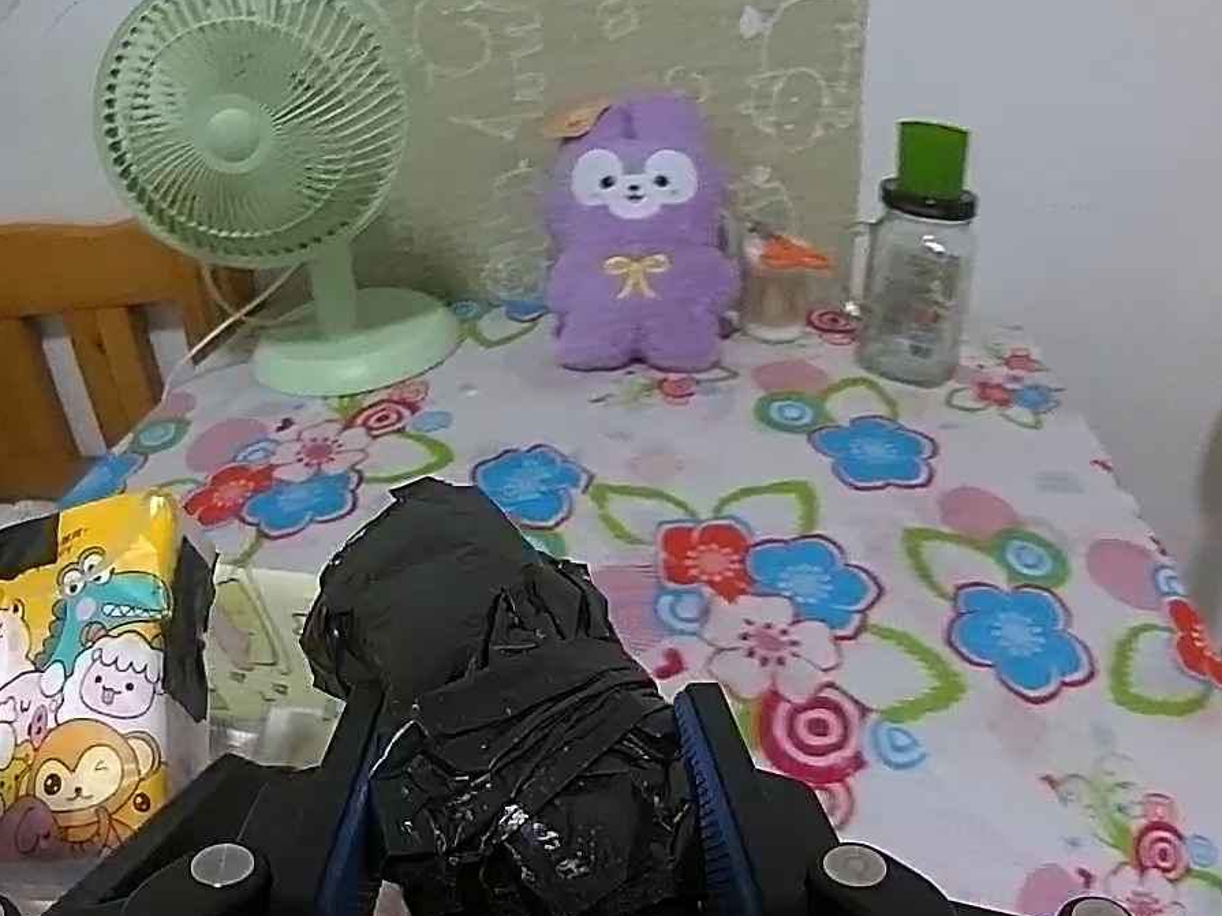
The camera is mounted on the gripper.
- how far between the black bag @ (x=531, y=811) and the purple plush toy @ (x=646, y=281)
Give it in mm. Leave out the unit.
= 523
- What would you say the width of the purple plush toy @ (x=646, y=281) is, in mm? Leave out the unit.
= 127
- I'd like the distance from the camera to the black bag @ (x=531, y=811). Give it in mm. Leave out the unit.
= 96
